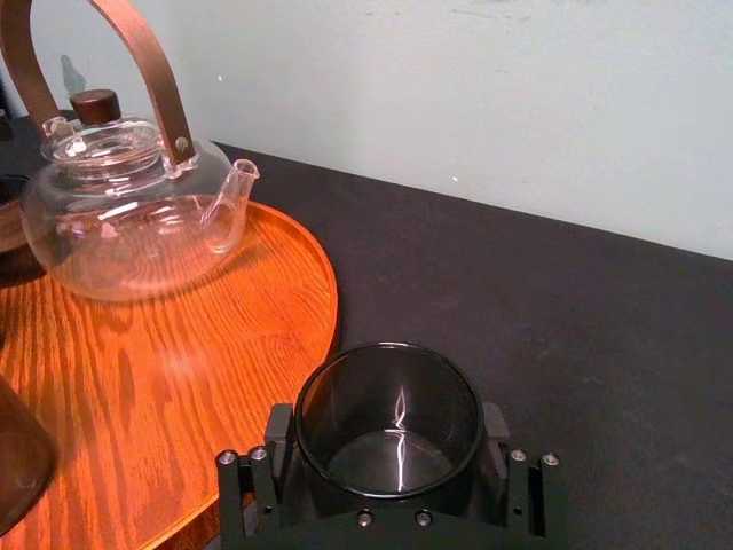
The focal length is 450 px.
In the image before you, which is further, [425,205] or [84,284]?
[425,205]

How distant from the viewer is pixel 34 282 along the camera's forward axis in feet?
1.10

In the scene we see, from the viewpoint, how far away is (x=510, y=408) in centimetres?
22.6

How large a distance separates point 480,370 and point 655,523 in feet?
0.33

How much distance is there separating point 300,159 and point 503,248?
0.27m

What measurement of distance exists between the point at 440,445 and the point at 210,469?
10.5cm

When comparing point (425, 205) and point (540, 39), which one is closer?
point (540, 39)

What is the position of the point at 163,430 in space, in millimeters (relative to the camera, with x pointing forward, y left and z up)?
(224, 103, -74)

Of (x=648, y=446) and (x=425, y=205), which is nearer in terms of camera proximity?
(x=648, y=446)

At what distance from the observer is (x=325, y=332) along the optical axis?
267 millimetres

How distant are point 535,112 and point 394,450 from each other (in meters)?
0.27

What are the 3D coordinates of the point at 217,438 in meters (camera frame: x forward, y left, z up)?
(0.218, 0.074, -0.076)

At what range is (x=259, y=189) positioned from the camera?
455 mm

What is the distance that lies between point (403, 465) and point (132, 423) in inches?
5.56

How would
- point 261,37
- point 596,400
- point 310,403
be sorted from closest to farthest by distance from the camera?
point 310,403 → point 596,400 → point 261,37

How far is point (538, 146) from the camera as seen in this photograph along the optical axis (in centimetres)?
35.1

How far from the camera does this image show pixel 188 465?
0.21 metres

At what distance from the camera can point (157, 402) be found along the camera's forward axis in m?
0.24

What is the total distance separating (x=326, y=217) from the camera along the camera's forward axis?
0.40 metres

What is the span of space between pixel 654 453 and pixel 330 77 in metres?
0.39

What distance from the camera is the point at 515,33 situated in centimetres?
31.7

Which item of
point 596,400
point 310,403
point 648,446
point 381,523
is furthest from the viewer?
point 596,400

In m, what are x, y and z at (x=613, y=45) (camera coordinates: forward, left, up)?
(0.287, -0.157, 0.152)
